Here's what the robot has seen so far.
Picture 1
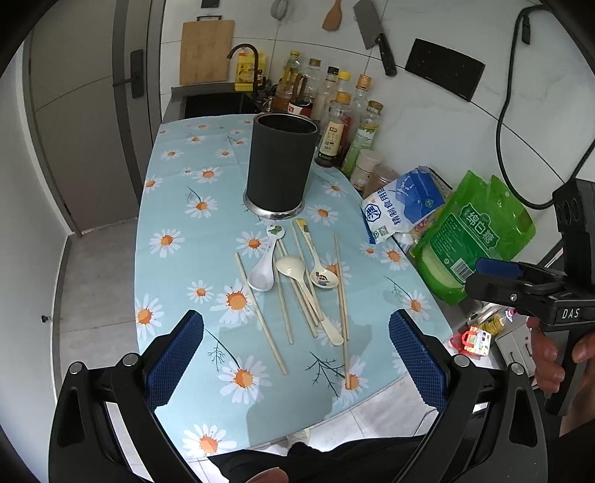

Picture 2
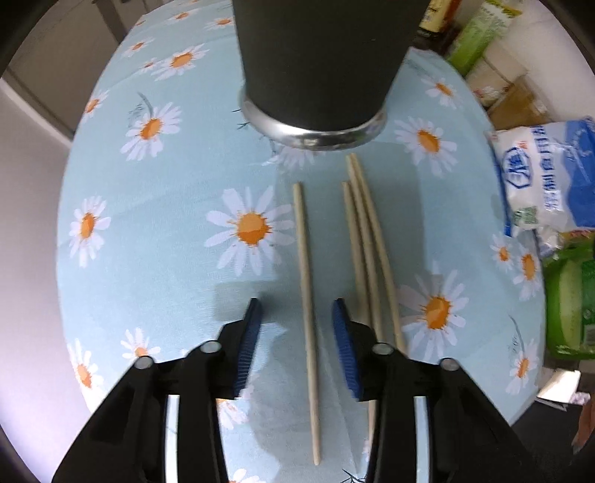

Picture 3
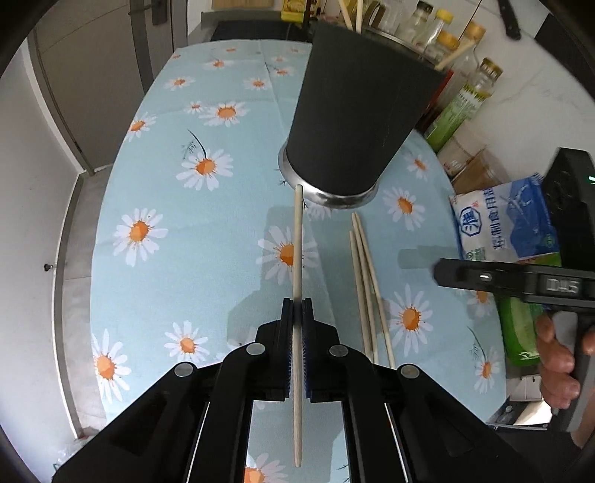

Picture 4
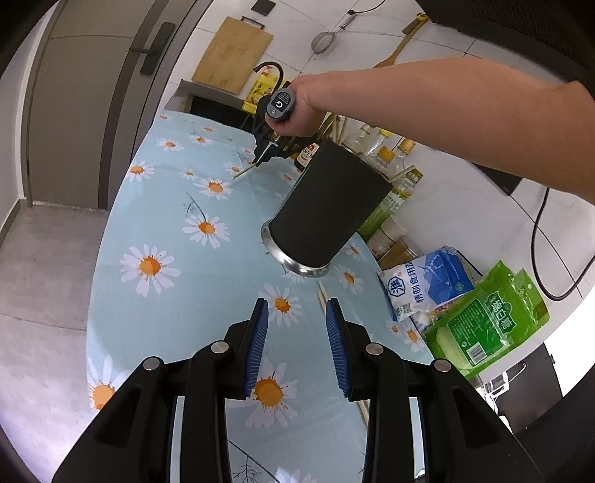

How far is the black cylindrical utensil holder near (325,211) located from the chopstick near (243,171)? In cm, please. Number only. 24.8
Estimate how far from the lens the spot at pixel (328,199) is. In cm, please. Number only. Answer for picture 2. 14.0
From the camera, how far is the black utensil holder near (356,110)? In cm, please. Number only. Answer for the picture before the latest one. 13.7
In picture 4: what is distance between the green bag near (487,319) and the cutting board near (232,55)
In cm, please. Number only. 128.5
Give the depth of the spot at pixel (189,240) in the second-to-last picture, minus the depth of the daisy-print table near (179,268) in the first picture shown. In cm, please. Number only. -12.1
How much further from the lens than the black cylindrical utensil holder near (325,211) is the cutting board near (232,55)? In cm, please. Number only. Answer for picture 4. 48.2
